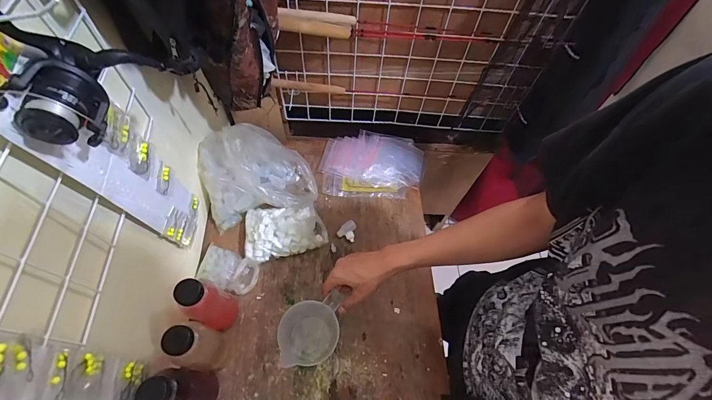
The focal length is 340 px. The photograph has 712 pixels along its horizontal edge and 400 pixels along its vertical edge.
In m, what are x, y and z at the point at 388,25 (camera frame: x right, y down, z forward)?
(0.064, -0.340, 0.663)

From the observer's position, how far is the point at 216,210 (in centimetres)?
74.0

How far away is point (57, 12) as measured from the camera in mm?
366

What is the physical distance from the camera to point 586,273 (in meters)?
0.300

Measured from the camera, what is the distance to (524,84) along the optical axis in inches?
30.72

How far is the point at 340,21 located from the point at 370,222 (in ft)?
1.372

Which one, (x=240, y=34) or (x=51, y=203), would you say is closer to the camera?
(x=51, y=203)

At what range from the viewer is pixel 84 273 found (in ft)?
1.286

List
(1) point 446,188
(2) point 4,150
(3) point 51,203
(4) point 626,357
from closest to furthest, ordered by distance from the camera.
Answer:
(4) point 626,357 → (2) point 4,150 → (3) point 51,203 → (1) point 446,188

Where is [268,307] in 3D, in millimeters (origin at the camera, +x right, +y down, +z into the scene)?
(-176, 217, 684)

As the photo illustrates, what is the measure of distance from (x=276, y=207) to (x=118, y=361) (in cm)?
37.6

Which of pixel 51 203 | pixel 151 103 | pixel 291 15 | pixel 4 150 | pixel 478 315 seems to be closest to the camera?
pixel 4 150

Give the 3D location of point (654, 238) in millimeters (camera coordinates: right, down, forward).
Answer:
(221, 29, 252)

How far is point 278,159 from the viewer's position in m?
0.786

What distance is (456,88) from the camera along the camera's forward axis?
2.637ft

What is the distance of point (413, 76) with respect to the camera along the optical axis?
787 millimetres

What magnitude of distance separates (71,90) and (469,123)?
835 millimetres

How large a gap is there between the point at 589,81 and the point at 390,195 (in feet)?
1.600

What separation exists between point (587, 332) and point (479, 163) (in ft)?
2.669

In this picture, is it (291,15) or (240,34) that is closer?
(240,34)

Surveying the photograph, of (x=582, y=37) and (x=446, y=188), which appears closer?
(x=582, y=37)

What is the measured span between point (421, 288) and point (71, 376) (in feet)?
1.946

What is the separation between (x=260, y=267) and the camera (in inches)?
28.41
